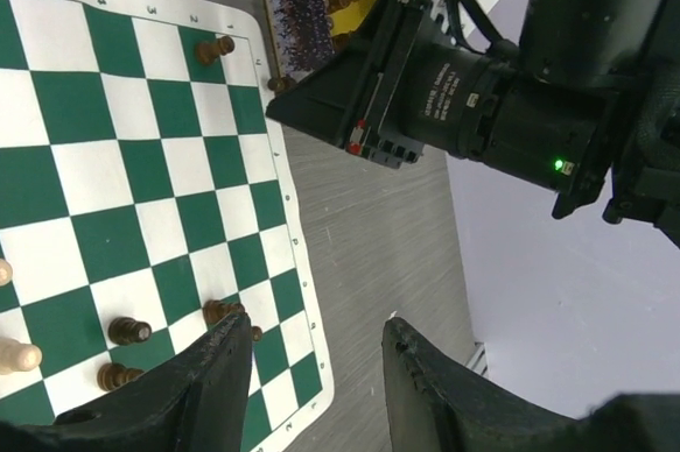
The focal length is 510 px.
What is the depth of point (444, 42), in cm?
30.3
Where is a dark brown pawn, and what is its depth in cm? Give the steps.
Location: (215, 48)
Endpoints: (195, 55), (235, 46)
Size in the image = √((235 - 195)² + (55 - 46)²) = 41 px
Physical size ≈ 2.9 cm
Distance from the camera = focal length · physical size / size in the image = 510 · 2.9 / 41 = 36.1 cm
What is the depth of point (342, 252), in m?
0.492
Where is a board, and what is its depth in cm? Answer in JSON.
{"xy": [114, 138], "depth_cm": 28.7}
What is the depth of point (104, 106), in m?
0.283
